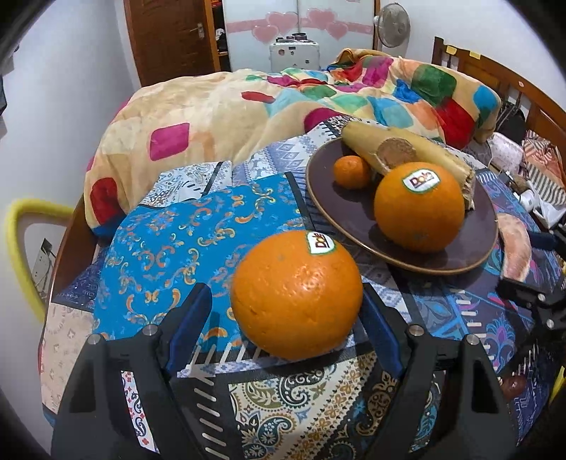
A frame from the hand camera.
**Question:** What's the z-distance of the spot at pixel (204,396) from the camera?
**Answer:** About 91 mm.

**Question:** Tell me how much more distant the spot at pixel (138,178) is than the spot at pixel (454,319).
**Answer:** About 268 mm.

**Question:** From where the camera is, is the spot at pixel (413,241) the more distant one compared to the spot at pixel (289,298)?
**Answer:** Yes.

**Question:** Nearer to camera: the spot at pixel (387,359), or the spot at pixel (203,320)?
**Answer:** The spot at pixel (387,359).

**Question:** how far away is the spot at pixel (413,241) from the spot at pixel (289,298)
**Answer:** About 84 mm.

